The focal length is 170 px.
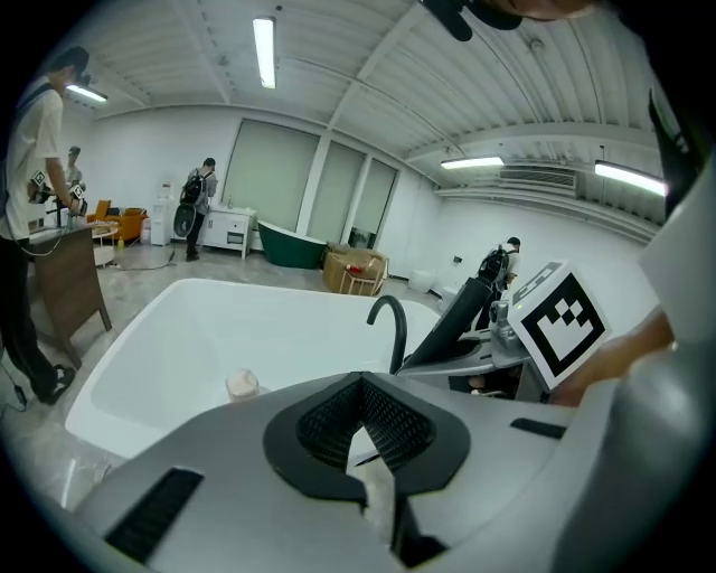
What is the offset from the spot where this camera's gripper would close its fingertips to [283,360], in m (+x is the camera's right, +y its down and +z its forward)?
(-0.415, 0.348, 0.721)

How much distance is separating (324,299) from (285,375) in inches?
19.12

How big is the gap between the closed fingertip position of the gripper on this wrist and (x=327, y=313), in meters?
0.83

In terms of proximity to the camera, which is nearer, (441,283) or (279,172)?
(279,172)

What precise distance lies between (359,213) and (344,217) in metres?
0.37

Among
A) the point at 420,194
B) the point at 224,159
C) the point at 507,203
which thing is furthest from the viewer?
the point at 420,194

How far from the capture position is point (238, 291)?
0.69 metres

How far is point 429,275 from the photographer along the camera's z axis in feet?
12.52

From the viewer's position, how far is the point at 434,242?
4206 mm

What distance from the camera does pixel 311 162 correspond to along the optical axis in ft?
9.09

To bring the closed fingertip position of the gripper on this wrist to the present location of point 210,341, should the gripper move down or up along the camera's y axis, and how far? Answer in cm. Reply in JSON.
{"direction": "down", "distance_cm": 21.3}

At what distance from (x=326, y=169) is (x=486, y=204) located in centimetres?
346.4

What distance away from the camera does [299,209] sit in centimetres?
308.9

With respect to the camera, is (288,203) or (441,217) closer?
(288,203)

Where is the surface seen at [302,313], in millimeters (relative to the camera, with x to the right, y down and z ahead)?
(-292, 140, 849)

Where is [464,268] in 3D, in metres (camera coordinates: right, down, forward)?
(2.390, -0.428, 3.439)

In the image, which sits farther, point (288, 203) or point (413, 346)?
point (288, 203)

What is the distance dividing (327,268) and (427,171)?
10.256 ft

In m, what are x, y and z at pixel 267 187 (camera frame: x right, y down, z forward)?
(-1.716, -1.885, 2.702)

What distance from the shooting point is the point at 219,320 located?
2.162 ft

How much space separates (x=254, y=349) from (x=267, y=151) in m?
3.47

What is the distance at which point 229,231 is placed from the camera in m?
2.29

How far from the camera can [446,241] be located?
3871mm

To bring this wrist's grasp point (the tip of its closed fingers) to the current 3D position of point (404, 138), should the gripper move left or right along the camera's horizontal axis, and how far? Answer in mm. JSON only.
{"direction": "right", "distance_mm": 831}

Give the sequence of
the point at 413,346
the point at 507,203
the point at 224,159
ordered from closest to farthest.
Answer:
1. the point at 413,346
2. the point at 224,159
3. the point at 507,203

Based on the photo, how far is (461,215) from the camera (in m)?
3.51

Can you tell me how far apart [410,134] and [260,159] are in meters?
2.74
